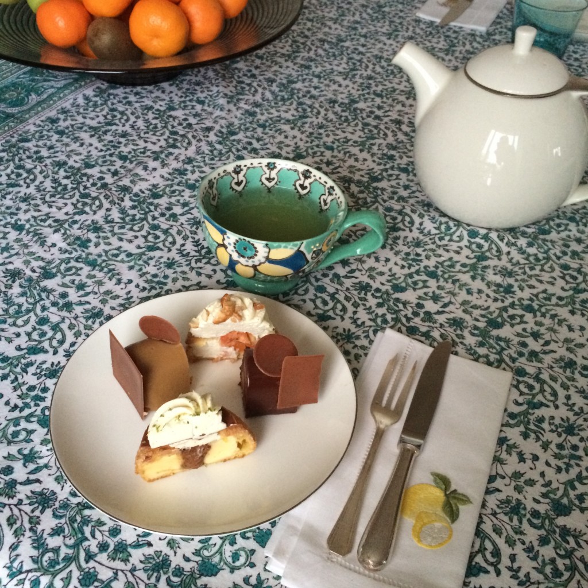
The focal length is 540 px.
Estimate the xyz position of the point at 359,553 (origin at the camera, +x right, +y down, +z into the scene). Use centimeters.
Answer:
(6, 23, 47)

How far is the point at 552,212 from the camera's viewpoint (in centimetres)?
79

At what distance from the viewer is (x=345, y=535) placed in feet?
1.58

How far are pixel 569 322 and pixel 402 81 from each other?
2.19 feet

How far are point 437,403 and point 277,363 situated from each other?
185mm

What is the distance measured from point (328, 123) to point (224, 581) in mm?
802

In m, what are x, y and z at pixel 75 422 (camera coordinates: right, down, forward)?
(-0.21, 0.12, 0.53)

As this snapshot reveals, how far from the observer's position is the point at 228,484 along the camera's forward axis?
0.50 m

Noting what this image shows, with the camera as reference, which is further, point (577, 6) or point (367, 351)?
point (577, 6)

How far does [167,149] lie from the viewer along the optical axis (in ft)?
3.08

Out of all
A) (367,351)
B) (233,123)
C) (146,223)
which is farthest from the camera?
(233,123)

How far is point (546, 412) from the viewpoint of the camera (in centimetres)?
60

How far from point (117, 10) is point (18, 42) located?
19 centimetres

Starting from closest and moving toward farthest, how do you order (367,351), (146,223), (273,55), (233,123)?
(367,351) < (146,223) < (233,123) < (273,55)

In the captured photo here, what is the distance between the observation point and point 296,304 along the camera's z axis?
70cm

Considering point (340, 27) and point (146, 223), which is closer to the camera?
point (146, 223)

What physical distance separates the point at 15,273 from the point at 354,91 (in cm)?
74

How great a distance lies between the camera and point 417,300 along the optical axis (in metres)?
0.72

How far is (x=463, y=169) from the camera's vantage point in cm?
71

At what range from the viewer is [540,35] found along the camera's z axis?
3.78ft

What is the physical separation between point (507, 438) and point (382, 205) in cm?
41

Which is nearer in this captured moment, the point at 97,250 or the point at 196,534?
the point at 196,534

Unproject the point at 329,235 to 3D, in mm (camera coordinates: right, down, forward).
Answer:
(42, -68, 631)
